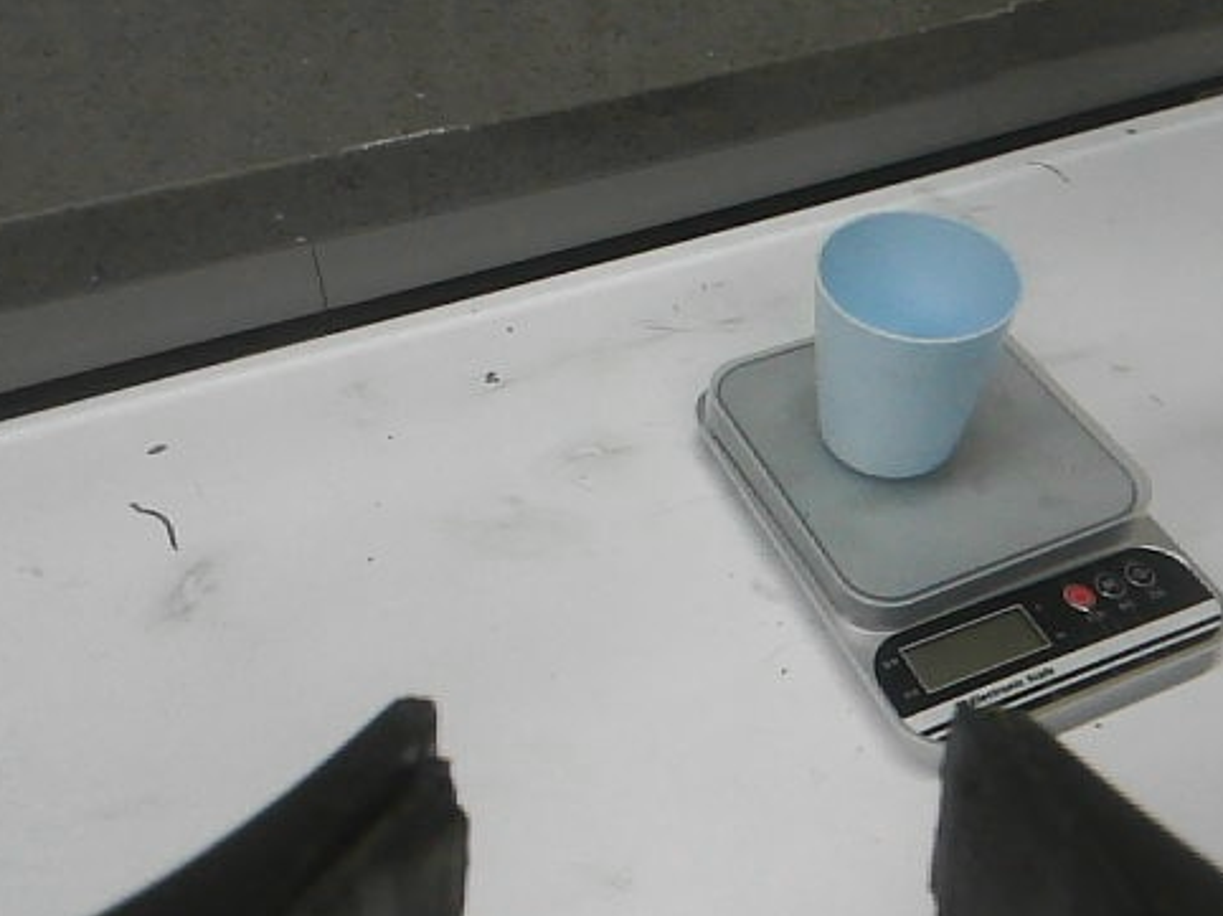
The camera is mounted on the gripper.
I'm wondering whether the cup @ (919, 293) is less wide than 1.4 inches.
no
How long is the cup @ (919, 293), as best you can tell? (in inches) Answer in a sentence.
It measures roughly 3.9 inches.
